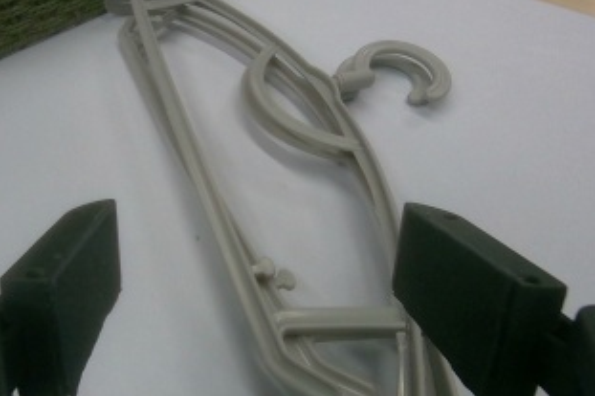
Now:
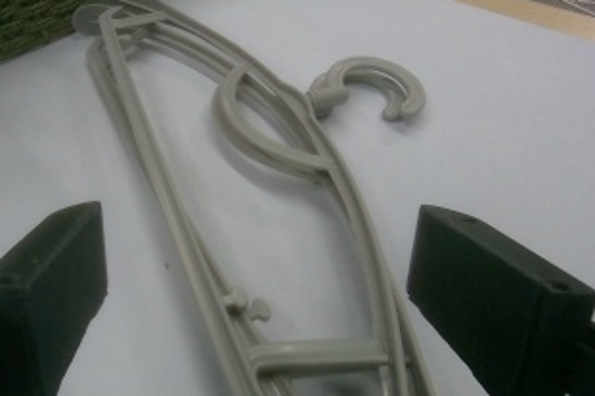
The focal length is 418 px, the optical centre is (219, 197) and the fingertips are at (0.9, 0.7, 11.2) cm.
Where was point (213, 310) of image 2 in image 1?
[242, 278]
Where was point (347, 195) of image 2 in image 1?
[370, 176]
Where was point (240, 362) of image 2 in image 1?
[267, 324]
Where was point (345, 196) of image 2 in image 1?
[369, 176]
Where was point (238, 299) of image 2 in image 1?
[266, 268]
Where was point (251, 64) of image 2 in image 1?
[279, 46]
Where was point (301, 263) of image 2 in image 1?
[325, 238]
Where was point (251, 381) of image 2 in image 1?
[278, 341]
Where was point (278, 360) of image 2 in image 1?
[302, 323]
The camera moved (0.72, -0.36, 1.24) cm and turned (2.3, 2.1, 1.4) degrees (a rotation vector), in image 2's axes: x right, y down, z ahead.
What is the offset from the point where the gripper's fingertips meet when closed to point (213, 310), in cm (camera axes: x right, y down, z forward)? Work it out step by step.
In image 1: (242, 278)
Lens distortion: small
With the camera's turn undone = (242, 278) rotated by (-2.3, -2.1, -1.4) degrees = (229, 295)
Shift in x = 229 - 213 = 16 px
Pixels from centre = 229 - 219 = 10 px
Depth = (focal length * move right - pixels from centre * move ahead) / shift = (418 * 0.72 - 10 * 1.24) / 16 = (300.96 - 12.4) / 16 = 288.56 / 16 = 18.0 cm
Right of the camera = (x - centre x) * depth / focal length = (213 - 219) * 18.0 / 418 = -0.3 cm
Down from the camera = (y - centre y) * depth / focal length = (310 - 197) * 18.0 / 418 = 4.9 cm
From the fingertips = (right, down, depth) - fingertips = (-0.3, 4.9, 18.0) - (0.9, 0.7, 11.2) = (-1.2, 4.2, 6.8) cm
Would the fingertips close on that exact spot? no
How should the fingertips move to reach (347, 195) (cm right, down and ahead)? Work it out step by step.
In image 1: (370, 176)
Lens distortion: small
With the camera's turn undone = (370, 176) rotated by (-2.3, -2.1, -1.4) degrees = (352, 190)
Shift in x = 352 - 347 = 5 px, too small to triangulate
Depth ~ 21.5 cm
Right of the camera = (x - centre x) * depth / focal length = (347 - 219) * 21.5 / 418 = 6.6 cm
Down from the camera = (y - centre y) * depth / focal length = (195 - 197) * 21.5 / 418 = -0.1 cm
From the fingertips = (right, down, depth) - fingertips = (6.6, -0.1, 21.5) - (0.9, 0.7, 11.2) = (5.7, -0.8, 10.3) cm
Would the fingertips close on that exact spot? no
